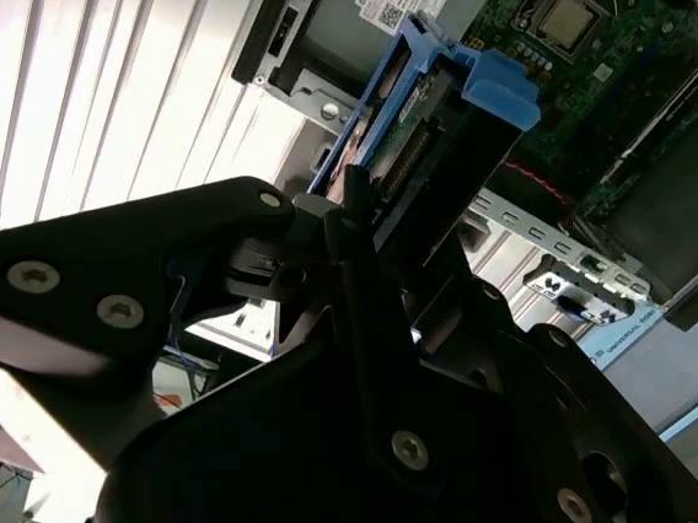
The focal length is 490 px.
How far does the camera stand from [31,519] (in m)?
2.043

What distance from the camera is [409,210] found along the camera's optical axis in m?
0.130

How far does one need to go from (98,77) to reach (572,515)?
0.489m

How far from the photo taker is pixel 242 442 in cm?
6.4

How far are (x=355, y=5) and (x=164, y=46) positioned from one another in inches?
9.25

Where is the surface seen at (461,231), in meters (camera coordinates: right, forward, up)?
(0.109, 0.469, 0.029)

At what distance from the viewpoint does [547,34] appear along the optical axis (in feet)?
1.257

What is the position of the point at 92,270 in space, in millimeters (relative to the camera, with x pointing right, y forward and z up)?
(-39, 74, -1)

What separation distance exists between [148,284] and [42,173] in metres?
0.500

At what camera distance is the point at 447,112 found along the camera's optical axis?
0.123m

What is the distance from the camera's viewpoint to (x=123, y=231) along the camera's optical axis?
3.31 inches

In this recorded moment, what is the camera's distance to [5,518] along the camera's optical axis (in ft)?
6.862

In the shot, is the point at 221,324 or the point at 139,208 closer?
the point at 139,208

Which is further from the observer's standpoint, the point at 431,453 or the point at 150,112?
the point at 150,112

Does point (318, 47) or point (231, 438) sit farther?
point (318, 47)

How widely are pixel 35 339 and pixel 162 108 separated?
1.416 ft

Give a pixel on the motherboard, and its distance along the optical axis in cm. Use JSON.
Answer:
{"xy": [581, 33], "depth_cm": 38.3}

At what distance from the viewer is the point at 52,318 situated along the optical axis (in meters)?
0.065
